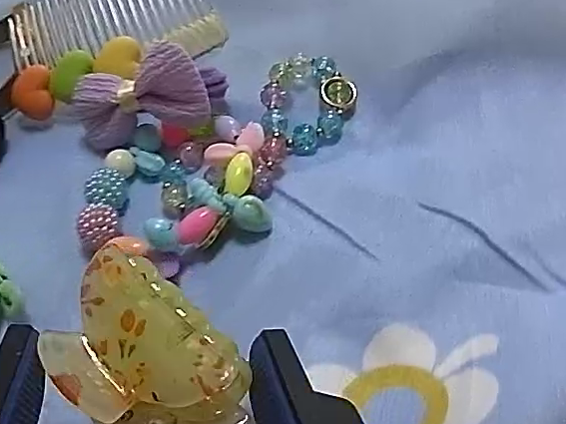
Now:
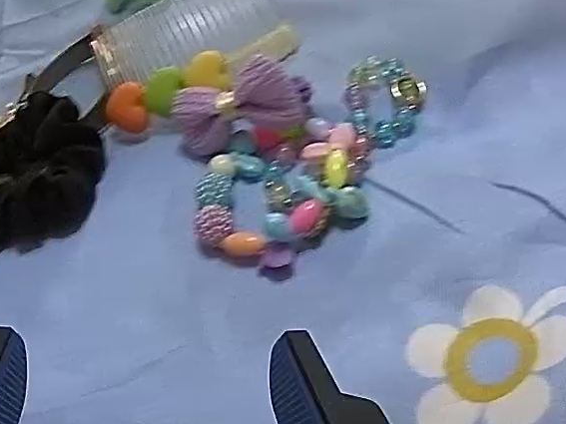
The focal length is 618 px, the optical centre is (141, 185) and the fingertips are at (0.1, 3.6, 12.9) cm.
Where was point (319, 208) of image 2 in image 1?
[214, 217]
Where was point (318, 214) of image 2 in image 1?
[212, 224]
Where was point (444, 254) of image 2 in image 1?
[353, 283]
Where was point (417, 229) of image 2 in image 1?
[325, 251]
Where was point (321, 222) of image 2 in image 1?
[215, 233]
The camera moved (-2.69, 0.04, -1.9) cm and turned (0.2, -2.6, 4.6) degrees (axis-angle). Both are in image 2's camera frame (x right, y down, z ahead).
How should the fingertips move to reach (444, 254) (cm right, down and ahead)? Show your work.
Same point in image 1: (353, 283)
Lens distortion: too large to triangulate
Depth by eye ≈ 16.2 cm
Right of the camera ≈ 8.7 cm
Down from the camera ≈ 2.0 cm
From the fingertips = (right, down, depth) − fingertips = (8.7, 2.0, 16.2) − (0.1, 3.6, 12.9) = (8.6, -1.6, 3.3) cm
Between the fingers? no
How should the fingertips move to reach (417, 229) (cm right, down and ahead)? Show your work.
Same point in image 1: (325, 251)
Lens distortion: too large to triangulate
Depth by eye ≈ 17.1 cm
Right of the camera ≈ 8.2 cm
Down from the camera ≈ 1.3 cm
From the fingertips = (right, down, depth) − fingertips = (8.2, 1.3, 17.1) − (0.1, 3.6, 12.9) = (8.1, -2.3, 4.2) cm
Between the fingers? no
